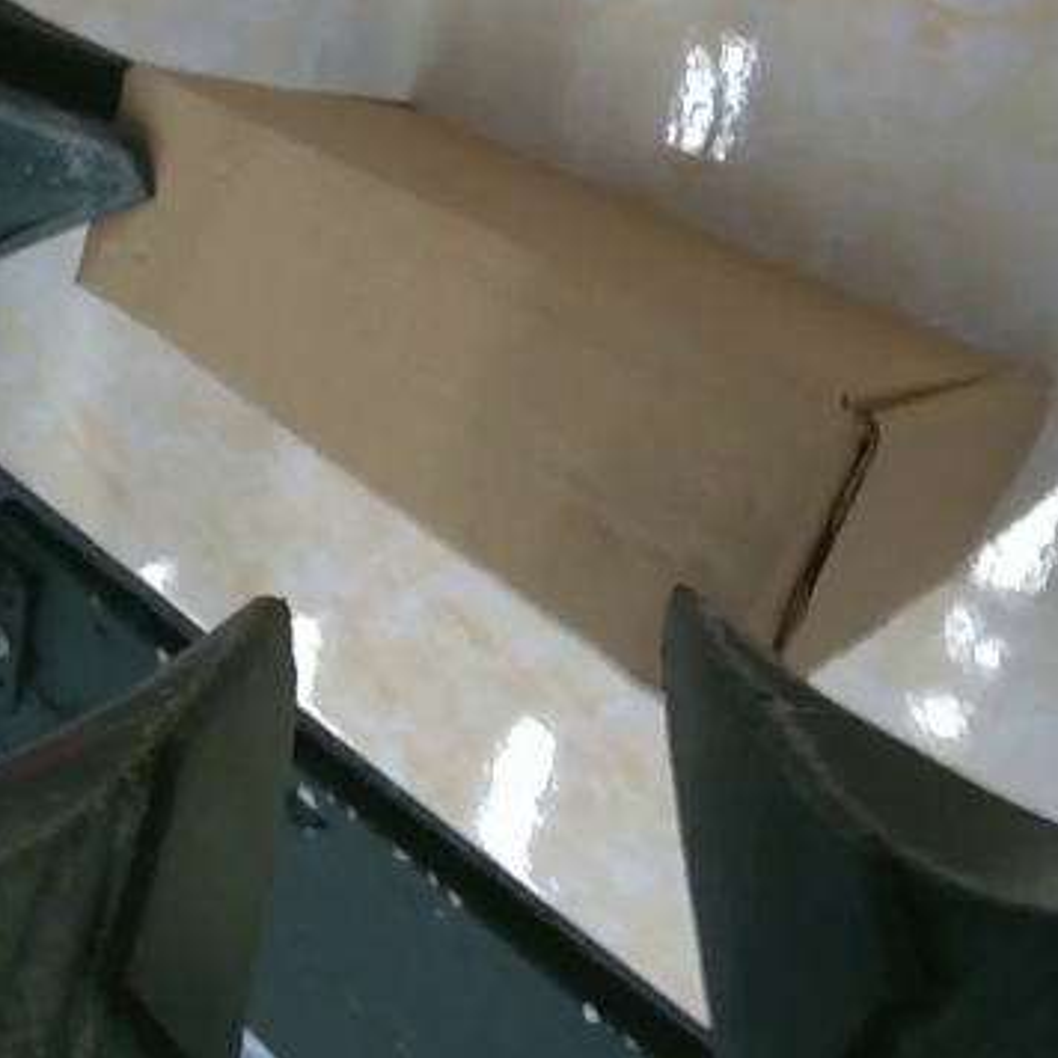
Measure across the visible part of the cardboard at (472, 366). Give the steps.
True size ~ 18.7 cm
Opposite edges: (119, 214), (948, 572)
Size in pixels = sqrt((948 - 119)**2 + (572 - 214)**2) = 903 px
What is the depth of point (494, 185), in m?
0.242
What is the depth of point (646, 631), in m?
0.185
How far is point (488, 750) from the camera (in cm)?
34.1
